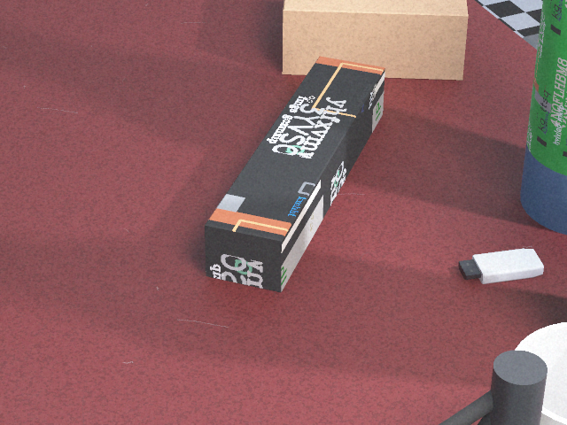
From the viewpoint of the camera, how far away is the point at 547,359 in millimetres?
664

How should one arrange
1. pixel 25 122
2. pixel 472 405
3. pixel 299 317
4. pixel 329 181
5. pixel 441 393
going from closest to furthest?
pixel 472 405 < pixel 441 393 < pixel 299 317 < pixel 329 181 < pixel 25 122

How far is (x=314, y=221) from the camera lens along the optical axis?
87.8 cm

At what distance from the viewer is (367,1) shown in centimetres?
102.0

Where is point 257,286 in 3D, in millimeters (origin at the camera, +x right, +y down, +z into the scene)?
(-15, 41, 840)

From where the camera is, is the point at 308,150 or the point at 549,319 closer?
the point at 549,319

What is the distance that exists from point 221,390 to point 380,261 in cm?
14.1

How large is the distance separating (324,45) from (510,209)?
0.194m

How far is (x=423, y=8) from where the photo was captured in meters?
1.012

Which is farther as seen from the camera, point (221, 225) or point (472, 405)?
point (221, 225)

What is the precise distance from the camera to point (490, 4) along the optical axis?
9.545 feet

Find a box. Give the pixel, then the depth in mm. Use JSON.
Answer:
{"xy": [294, 175], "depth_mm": 868}

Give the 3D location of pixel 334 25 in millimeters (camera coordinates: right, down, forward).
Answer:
(34, -126, 1014)

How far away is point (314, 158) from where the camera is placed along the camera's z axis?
2.901 feet

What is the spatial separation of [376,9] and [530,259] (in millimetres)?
240

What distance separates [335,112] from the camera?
0.927 m

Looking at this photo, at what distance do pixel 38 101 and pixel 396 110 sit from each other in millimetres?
238

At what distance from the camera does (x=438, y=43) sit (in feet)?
3.340
